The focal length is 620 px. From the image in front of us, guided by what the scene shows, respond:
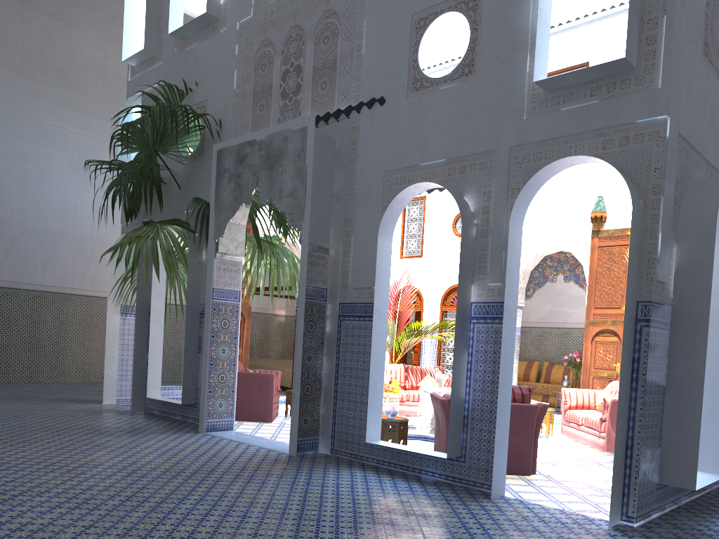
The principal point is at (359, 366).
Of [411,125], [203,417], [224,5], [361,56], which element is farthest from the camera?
[224,5]

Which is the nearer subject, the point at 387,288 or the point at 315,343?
the point at 387,288

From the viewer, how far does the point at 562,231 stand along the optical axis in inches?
321

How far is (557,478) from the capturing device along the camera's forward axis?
15.1ft

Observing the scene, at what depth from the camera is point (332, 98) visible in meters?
4.54

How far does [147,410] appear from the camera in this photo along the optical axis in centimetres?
634

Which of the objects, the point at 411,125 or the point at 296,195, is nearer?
the point at 411,125

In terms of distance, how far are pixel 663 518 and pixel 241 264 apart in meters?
3.71

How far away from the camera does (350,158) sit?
14.4 ft

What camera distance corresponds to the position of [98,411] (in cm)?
610

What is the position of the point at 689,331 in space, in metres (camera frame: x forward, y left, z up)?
(3.14, -1.69, 0.18)

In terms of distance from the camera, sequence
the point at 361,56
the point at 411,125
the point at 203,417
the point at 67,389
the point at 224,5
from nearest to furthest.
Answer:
the point at 411,125, the point at 361,56, the point at 203,417, the point at 224,5, the point at 67,389

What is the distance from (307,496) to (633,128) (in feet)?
8.15

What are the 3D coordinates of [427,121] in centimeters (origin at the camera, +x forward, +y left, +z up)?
(392, -43, 156)

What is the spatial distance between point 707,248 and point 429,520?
6.40 feet

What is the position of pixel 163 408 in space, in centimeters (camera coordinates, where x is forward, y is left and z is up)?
(613, 196, -42)

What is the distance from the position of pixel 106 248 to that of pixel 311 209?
6.28m

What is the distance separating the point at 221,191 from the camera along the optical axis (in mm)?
4972

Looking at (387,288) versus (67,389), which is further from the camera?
(67,389)

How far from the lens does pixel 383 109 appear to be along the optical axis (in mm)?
4178

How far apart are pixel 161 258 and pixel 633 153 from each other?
14.7 ft

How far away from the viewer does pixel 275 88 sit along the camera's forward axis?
4.99m

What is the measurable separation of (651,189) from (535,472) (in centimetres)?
225
